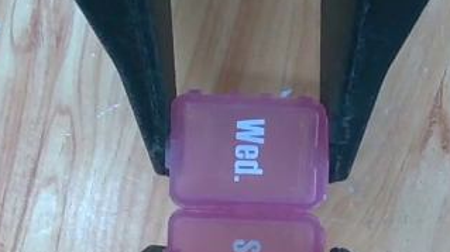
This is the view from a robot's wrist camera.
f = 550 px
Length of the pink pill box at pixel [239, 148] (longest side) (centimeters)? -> Around 3.9 cm, longest side.
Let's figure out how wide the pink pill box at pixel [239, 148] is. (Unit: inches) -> My estimate is 1.0 in.
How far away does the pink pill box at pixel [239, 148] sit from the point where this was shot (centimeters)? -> That's 13.3 cm.
